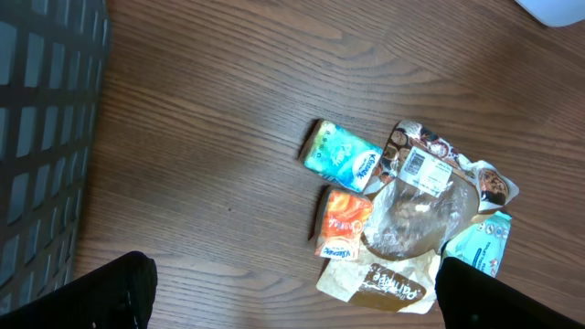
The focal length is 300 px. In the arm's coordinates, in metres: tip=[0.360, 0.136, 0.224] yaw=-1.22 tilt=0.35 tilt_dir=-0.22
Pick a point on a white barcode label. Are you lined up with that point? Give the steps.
White barcode label: pixel (425, 173)
Going straight down, the gripper lands at: (251, 161)
Error right in the image ≈ 0.187 m
Error up in the image ≈ -0.012 m
Image right, in the arm's axes = (cos(yaw), sin(yaw)) = (cos(-1.22), sin(-1.22)) = (0.344, -0.939)
Image up, in the arm's axes = (-sin(yaw), cos(yaw)) = (0.939, 0.344)
Move = error right · image right + error up · image up = 0.187 · (0.344, -0.939) + (-0.012) · (0.939, 0.344) = (0.053, -0.180) m
Target = tip + move = (0.360, 0.136) + (0.053, -0.180) = (0.413, -0.044) m
Distance to move = √(0.053² + (-0.180)²) = 0.188 m
Lined up (within 0.02 m)? 0.188 ≥ 0.02, so no
